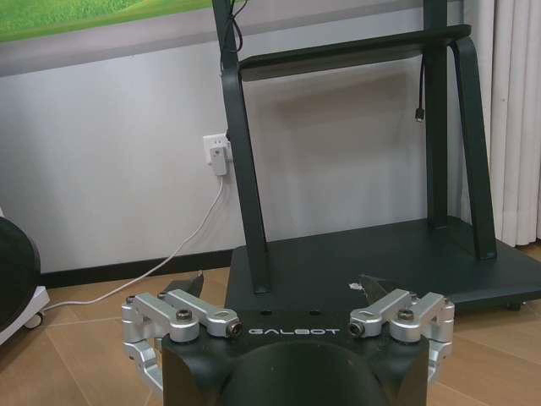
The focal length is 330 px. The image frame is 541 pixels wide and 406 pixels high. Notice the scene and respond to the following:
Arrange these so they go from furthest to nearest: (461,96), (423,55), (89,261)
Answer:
(89,261)
(423,55)
(461,96)

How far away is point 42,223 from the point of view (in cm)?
108.3

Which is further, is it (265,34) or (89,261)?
(89,261)

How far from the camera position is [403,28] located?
91.4 cm

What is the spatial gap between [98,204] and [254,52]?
0.678m

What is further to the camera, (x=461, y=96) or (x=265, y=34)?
(x=265, y=34)

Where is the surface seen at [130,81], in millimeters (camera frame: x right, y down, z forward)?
(-397, -362, 959)

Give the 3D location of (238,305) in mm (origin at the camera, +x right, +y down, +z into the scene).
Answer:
(-61, 220, 724)

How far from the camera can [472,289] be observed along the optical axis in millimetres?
657

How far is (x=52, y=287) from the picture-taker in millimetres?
1137

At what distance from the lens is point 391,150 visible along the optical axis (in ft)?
3.315

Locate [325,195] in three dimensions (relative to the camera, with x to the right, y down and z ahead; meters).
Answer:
(0.185, -0.030, 1.049)

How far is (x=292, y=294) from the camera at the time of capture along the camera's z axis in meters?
0.737

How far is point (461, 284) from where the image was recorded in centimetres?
68.0

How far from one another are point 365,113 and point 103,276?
1.006 metres

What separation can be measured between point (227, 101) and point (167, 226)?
0.527 m

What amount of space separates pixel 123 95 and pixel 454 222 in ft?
3.435

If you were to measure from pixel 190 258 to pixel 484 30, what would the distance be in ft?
3.389

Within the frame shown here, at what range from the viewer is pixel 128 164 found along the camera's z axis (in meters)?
1.027

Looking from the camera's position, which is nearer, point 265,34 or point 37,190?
point 265,34

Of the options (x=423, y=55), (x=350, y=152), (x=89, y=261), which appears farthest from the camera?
(x=89, y=261)

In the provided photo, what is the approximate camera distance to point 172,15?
911 mm

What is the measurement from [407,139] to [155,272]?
915mm
